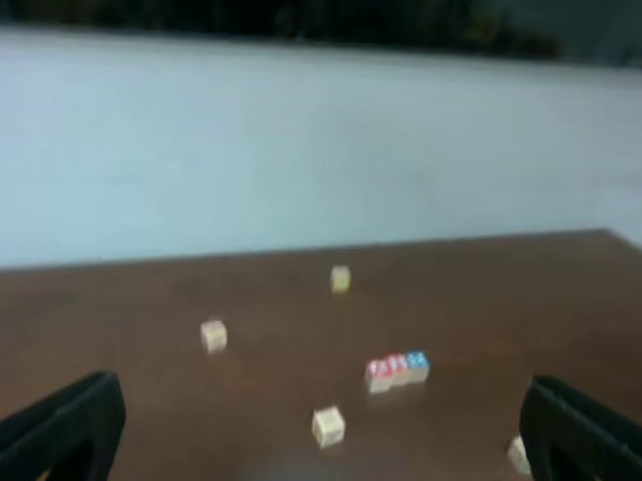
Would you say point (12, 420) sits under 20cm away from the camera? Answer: Yes
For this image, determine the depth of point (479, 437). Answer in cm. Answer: 56.0cm
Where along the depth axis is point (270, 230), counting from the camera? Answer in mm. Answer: 903mm
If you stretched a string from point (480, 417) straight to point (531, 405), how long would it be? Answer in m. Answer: 0.565m
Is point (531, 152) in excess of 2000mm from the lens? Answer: No
